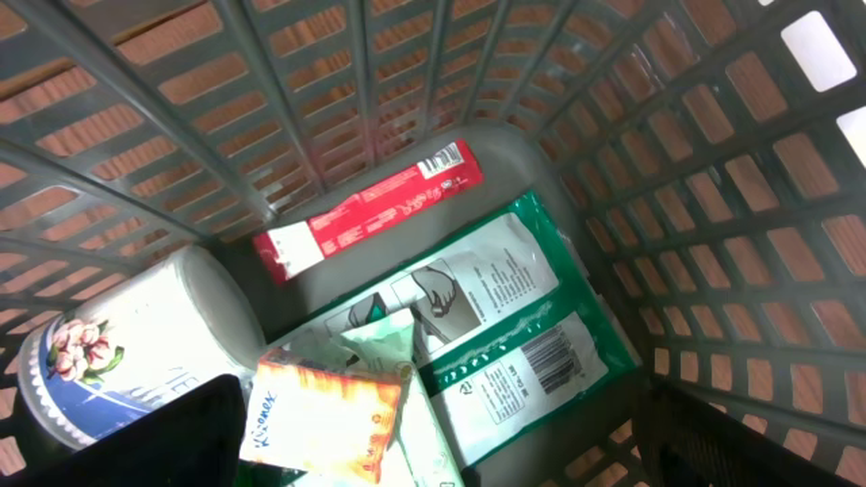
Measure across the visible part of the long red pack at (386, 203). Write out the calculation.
Real size ≈ 15.7 cm
Edges: (264, 262), (475, 161)
Size in pixels = sqrt((475 - 264)^2 + (262 - 161)^2) = 234 px
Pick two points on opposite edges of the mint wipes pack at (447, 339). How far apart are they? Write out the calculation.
Real size ≈ 13.1 cm
Edges: (404, 266), (508, 441)
Size in pixels = sqrt((508 - 404)^2 + (441 - 266)^2) = 204 px
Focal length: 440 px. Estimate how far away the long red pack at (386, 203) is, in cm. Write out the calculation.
Depth = focal length * real size / size in pixels = 440 * 15.7 / 234 = 29.5 cm
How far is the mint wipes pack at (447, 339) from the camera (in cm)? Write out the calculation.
Depth = focal length * real size / size in pixels = 440 * 13.1 / 204 = 28.3 cm
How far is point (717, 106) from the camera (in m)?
0.18
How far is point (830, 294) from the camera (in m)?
0.18
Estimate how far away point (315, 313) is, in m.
0.28
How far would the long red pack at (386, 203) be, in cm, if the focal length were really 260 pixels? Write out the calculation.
Depth = focal length * real size / size in pixels = 260 * 15.7 / 234 = 17.4 cm
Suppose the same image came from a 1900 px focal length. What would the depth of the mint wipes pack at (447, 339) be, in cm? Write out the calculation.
Depth = focal length * real size / size in pixels = 1900 * 13.1 / 204 = 122.0 cm
